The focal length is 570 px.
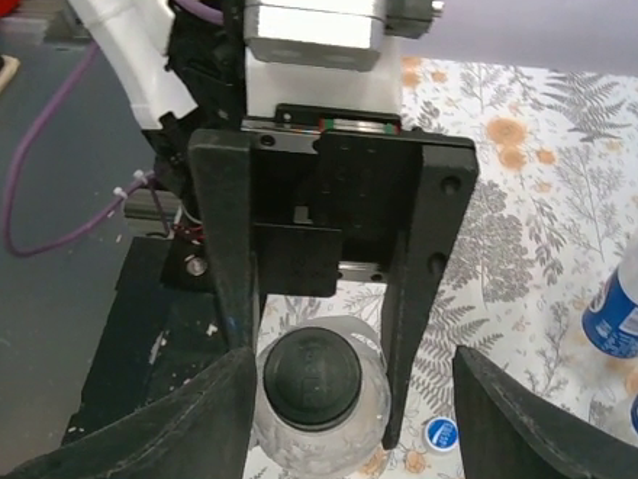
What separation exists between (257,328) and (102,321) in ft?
1.187

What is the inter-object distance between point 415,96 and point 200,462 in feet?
2.134

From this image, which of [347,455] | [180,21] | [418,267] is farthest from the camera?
[180,21]

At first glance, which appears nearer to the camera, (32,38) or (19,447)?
(19,447)

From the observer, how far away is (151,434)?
3.45 inches

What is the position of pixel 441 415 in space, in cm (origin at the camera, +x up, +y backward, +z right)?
(-15.1, -47.1, 10.5)

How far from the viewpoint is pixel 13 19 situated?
0.828 metres

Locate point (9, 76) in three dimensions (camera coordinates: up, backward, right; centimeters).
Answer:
(20.1, -75.1, -38.4)

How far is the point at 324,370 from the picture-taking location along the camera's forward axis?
16.4 centimetres

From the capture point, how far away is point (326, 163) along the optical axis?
0.737ft

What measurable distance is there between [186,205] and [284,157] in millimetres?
351

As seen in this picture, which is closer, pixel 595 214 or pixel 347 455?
pixel 347 455

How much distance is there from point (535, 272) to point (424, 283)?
1.194 ft

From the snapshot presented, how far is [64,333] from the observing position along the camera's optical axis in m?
0.545

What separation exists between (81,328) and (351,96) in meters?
0.425

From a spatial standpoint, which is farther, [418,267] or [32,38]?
[32,38]

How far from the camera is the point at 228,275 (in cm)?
22.4

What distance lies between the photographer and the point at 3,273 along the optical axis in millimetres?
588

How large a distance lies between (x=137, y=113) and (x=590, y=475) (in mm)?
482

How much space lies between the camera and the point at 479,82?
70.5 centimetres

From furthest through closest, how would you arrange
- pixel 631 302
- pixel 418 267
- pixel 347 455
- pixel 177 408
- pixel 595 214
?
1. pixel 595 214
2. pixel 631 302
3. pixel 418 267
4. pixel 347 455
5. pixel 177 408

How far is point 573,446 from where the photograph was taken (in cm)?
7.9

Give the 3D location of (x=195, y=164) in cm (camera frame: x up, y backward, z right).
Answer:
(2.6, -20.9, -4.4)
